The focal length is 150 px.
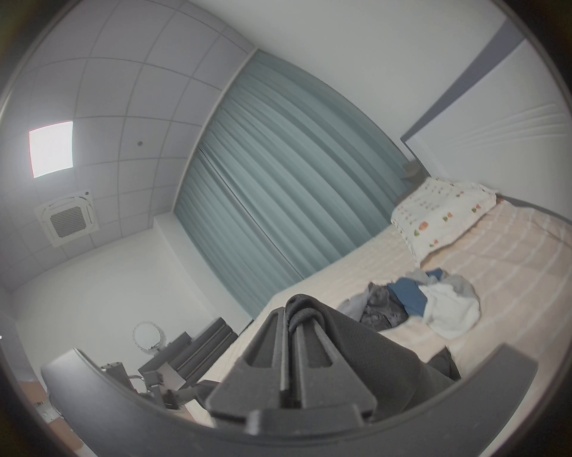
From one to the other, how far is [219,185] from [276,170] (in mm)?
950

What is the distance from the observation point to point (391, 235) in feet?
3.002

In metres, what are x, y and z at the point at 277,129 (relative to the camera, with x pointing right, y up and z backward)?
(-0.086, 1.087, -1.510)

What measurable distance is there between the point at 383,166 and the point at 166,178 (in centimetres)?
308.6

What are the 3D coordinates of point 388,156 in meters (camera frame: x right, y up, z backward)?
(0.942, 0.660, -1.161)

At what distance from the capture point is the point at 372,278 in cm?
70.1

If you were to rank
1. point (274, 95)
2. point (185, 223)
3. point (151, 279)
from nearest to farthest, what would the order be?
1. point (274, 95)
2. point (151, 279)
3. point (185, 223)

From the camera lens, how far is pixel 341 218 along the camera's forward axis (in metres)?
1.520

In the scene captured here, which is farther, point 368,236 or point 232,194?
point 232,194

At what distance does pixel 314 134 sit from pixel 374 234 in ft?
3.825

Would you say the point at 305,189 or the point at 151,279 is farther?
the point at 151,279

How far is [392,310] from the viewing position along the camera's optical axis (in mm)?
378

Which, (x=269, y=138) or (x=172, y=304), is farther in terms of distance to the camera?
(x=172, y=304)

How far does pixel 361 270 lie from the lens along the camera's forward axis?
0.864 m

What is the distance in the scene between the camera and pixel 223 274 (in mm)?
2694

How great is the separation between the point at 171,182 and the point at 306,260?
8.611ft

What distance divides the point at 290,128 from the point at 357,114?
69.3 centimetres

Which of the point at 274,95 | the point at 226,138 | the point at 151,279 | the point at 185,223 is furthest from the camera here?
the point at 185,223

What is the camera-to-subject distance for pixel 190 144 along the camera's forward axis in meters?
1.979

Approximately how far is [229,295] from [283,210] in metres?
2.091

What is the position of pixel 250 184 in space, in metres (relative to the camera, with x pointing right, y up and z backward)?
(-0.441, 0.554, -1.863)

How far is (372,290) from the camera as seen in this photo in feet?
1.630

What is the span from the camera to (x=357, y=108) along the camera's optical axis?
1.136 m
